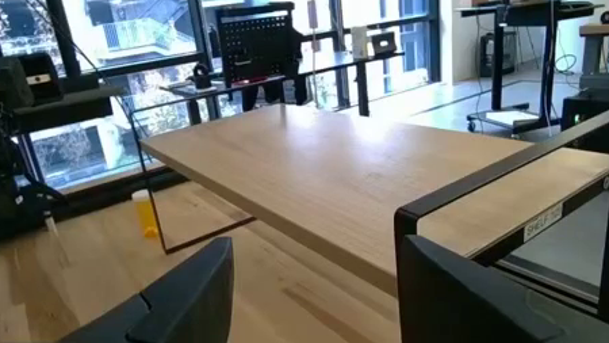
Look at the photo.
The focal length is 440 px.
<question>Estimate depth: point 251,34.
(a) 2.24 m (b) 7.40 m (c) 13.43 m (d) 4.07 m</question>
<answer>(a) 2.24 m</answer>
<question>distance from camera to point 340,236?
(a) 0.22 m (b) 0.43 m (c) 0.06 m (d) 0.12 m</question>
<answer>(a) 0.22 m</answer>
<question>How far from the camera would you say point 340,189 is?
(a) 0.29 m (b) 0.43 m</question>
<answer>(a) 0.29 m</answer>
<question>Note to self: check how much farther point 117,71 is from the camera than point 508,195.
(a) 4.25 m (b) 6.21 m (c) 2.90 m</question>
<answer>(c) 2.90 m</answer>
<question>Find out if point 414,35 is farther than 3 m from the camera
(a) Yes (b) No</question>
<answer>(a) Yes</answer>
